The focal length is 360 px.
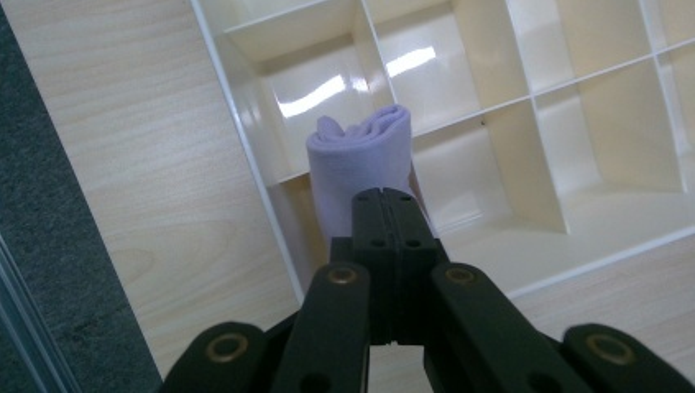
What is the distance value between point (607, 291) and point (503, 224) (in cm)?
8.8

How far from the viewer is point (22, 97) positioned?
2.445 ft

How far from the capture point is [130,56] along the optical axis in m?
0.18

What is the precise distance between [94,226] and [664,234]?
950mm

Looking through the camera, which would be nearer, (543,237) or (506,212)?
(543,237)

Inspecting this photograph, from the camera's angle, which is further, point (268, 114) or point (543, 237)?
point (268, 114)

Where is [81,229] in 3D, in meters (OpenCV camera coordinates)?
(-0.597, 0.074, 0.787)

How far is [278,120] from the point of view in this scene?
0.622 feet

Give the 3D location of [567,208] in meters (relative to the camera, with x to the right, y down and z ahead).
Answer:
(0.117, 0.006, 0.189)

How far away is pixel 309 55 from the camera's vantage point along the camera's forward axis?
7.38 inches

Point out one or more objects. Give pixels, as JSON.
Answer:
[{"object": "rolled lilac cloth", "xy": [362, 163]}]

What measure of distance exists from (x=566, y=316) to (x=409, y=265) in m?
0.19

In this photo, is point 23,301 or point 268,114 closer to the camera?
point 268,114

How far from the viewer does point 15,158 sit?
75.8cm

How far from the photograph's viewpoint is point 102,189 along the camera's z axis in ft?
0.62

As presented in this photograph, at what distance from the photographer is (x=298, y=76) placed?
18.8 cm

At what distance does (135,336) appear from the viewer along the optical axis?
32.31 inches

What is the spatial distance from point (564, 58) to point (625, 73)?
0.122ft
